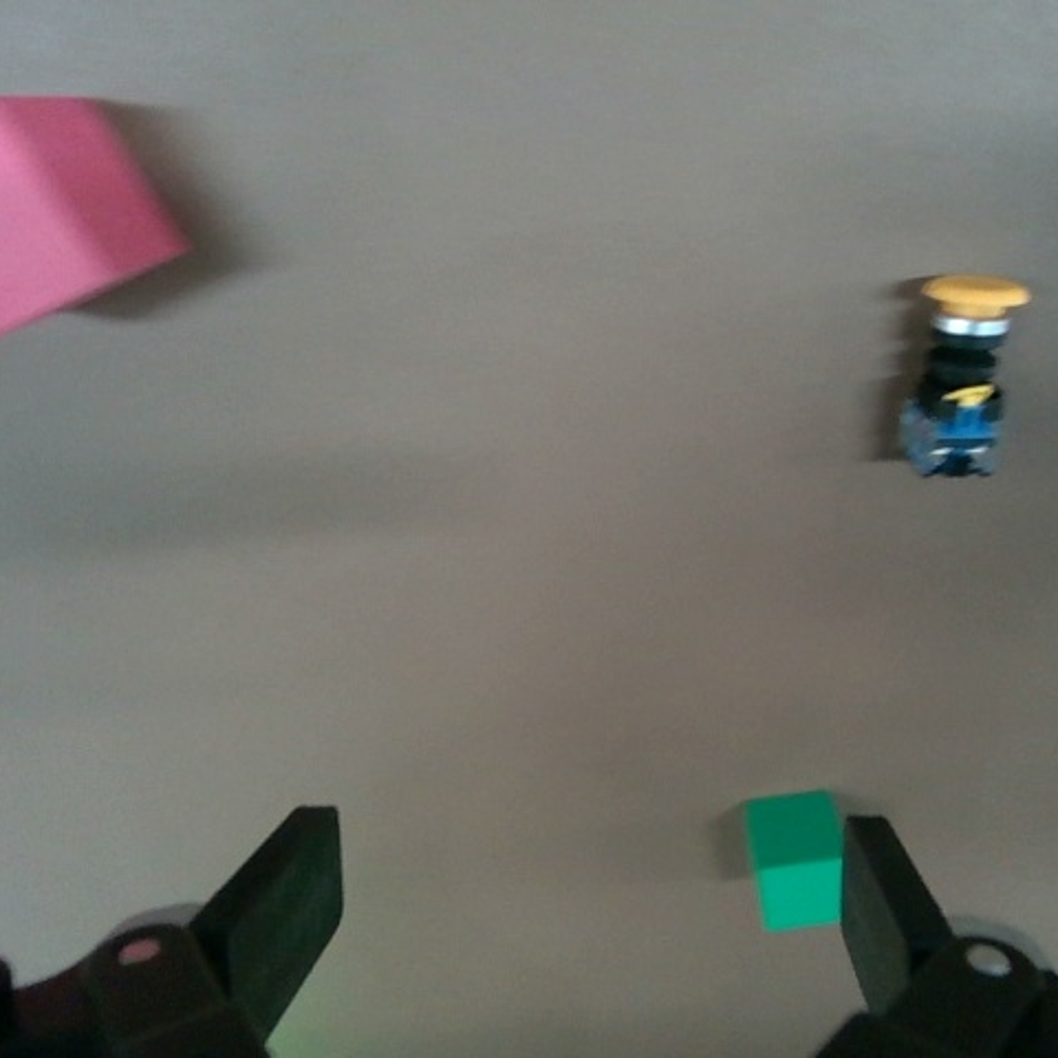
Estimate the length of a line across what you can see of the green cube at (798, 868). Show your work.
Physical size ≈ 6.9 cm
Edge pixels: (789, 794), (806, 927)
Size in the image = √((806 - 789)² + (927 - 794)²) = 134 px
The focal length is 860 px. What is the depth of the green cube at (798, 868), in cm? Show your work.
Distance from the camera = focal length · physical size / size in the image = 860 · 6.9 / 134 = 44.3 cm
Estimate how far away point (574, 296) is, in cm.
35.1
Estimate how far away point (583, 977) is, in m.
0.550
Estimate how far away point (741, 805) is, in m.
0.487
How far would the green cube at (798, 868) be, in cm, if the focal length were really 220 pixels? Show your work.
Distance from the camera = focal length · physical size / size in the image = 220 · 6.9 / 134 = 11.3 cm
